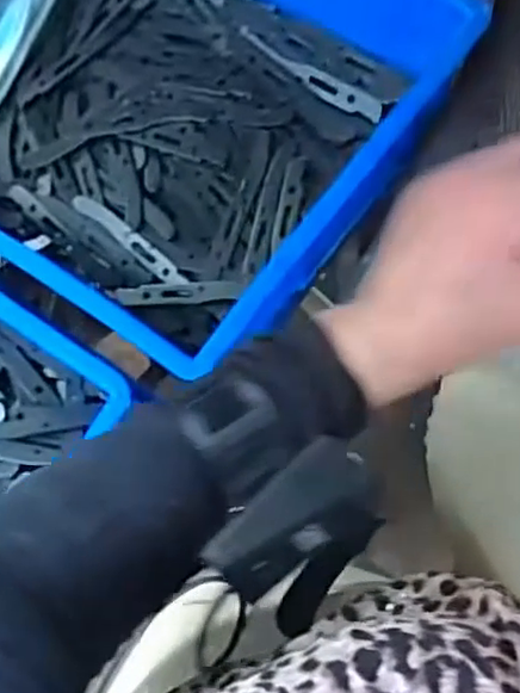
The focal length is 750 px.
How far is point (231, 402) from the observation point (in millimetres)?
308

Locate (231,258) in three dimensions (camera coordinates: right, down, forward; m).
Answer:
(-0.023, -0.065, 0.595)

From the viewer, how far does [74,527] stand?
0.883ft

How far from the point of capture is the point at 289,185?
1.956 ft

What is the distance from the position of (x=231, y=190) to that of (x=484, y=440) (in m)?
0.270

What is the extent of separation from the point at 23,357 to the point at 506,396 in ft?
1.221

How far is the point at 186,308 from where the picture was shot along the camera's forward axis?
605 mm

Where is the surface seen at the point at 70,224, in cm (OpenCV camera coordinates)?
(-15.6, -9.7, 62.2)

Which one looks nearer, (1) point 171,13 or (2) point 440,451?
(2) point 440,451

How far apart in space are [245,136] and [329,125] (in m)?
0.065

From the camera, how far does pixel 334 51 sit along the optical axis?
61.1 centimetres

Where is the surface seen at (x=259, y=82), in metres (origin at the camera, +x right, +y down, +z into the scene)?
(-0.003, -0.199, 0.617)

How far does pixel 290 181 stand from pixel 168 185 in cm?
9.9

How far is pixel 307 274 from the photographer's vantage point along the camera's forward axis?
1.680ft

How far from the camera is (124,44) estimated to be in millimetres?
641

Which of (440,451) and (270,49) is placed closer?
(440,451)

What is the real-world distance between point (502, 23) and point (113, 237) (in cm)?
31.6

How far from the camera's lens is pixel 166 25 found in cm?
63.8

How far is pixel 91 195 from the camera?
626 mm

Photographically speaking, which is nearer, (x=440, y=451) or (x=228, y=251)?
(x=440, y=451)

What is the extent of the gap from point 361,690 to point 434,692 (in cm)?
1.7
